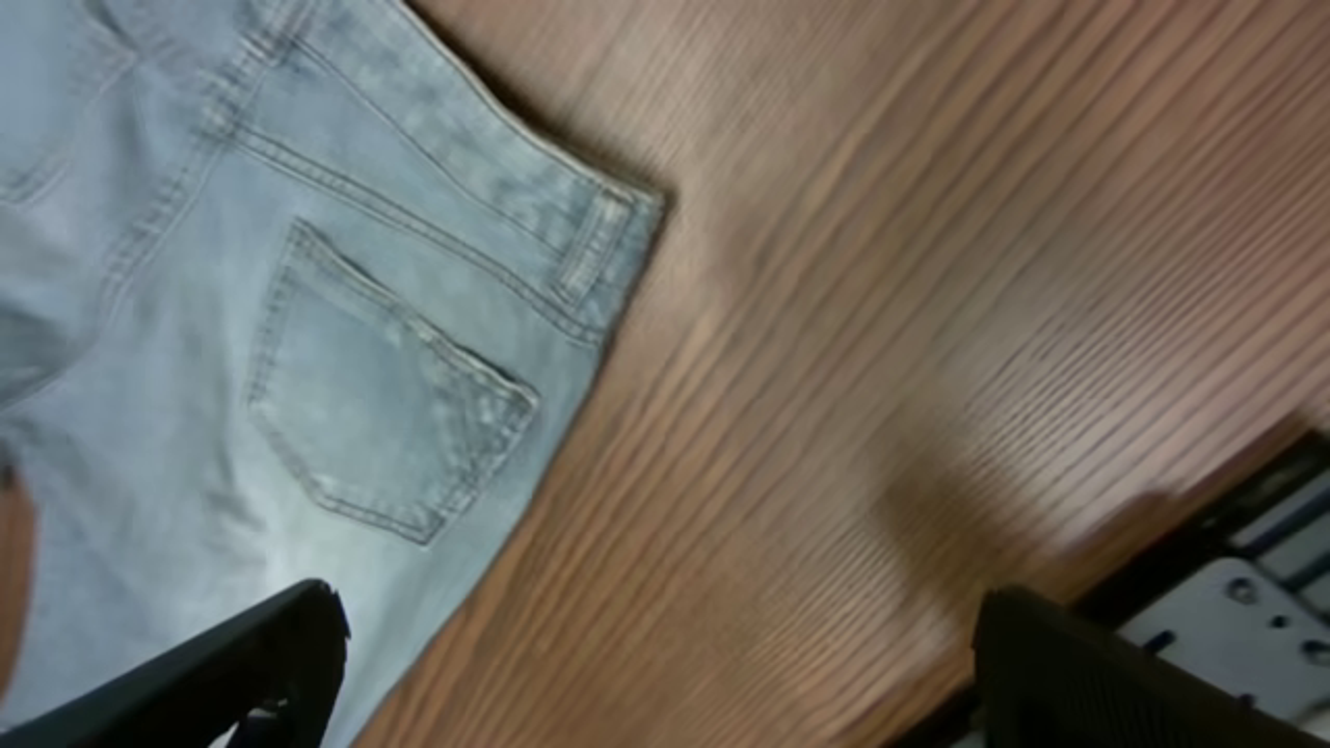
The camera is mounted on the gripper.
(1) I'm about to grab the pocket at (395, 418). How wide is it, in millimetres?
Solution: My estimate is 132 mm.
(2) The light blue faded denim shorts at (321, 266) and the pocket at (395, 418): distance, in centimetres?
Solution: approx 7.7 cm
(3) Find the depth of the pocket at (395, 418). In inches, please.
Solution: Maybe 12.7 in.
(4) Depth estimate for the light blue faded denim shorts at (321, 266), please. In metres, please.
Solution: 0.305 m from the camera.
